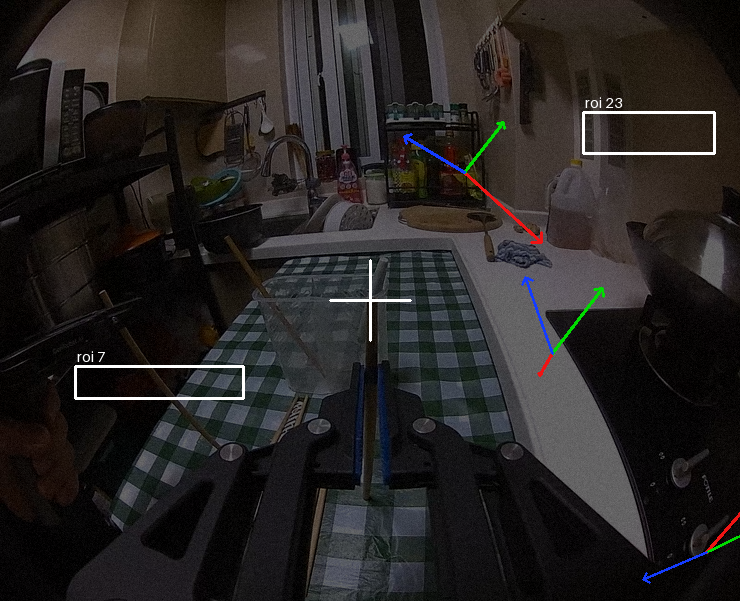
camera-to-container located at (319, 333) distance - 13 in.
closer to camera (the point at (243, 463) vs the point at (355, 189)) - The point at (243, 463).
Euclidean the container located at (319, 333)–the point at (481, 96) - 45 in.
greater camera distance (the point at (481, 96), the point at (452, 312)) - The point at (481, 96).
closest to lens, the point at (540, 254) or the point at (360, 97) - The point at (540, 254).
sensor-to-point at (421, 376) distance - 15 in.
